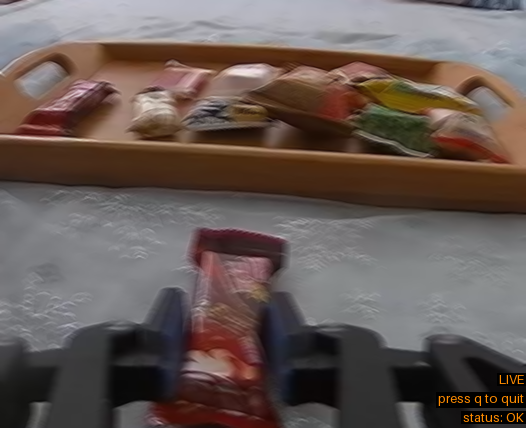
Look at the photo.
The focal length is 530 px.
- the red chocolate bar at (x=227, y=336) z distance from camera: 12.9 cm
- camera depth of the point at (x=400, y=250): 22.7 cm
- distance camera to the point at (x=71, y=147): 26.0 cm
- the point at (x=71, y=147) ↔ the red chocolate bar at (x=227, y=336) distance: 17.1 cm
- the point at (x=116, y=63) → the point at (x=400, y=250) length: 34.9 cm
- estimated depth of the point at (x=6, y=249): 21.1 cm
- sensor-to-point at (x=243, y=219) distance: 24.2 cm
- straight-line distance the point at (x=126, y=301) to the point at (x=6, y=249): 6.7 cm
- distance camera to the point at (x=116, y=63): 46.9 cm
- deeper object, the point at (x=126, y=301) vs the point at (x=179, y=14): the point at (x=179, y=14)
